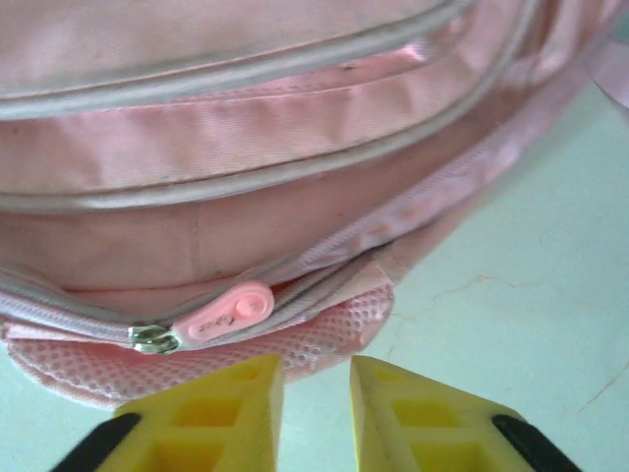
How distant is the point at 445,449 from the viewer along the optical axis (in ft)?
0.193

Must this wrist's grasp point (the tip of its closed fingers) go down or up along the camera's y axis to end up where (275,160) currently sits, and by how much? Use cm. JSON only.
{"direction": "up", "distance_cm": 5.8}

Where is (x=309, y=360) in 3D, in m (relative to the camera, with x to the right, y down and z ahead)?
(-0.001, 0.044, 0.137)

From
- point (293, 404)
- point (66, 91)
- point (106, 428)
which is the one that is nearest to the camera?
point (106, 428)

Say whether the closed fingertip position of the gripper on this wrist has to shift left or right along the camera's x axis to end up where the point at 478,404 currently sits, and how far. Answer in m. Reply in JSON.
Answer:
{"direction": "right", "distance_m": 0.028}

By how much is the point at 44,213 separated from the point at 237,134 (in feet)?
0.231

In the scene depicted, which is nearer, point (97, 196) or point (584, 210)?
point (97, 196)

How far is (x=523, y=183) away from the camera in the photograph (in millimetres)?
213

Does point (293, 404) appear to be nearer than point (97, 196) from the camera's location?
No

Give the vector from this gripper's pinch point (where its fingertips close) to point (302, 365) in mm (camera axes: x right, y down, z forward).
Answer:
(-5, 12, 43)

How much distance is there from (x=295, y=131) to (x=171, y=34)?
44 millimetres

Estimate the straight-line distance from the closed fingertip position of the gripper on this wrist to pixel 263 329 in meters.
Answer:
0.042

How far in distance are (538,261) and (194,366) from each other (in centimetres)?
19.1

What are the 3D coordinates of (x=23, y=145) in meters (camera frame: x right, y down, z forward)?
(-0.091, -0.029, 0.120)

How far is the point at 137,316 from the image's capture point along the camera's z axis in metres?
0.128

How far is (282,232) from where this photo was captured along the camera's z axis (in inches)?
5.46

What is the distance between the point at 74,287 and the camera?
133 mm

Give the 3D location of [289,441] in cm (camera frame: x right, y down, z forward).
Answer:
(-1.2, 10.7, 20.0)

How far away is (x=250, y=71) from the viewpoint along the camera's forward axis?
10.7 cm

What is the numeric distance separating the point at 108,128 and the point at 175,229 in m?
0.039

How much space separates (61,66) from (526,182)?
21.7 cm

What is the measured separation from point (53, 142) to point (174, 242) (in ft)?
0.160

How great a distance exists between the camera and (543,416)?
0.223 meters

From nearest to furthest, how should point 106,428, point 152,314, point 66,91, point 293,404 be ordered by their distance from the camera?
1. point 106,428
2. point 66,91
3. point 152,314
4. point 293,404

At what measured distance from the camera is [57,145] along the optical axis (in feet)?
0.397

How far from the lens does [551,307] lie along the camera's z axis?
8.66 inches
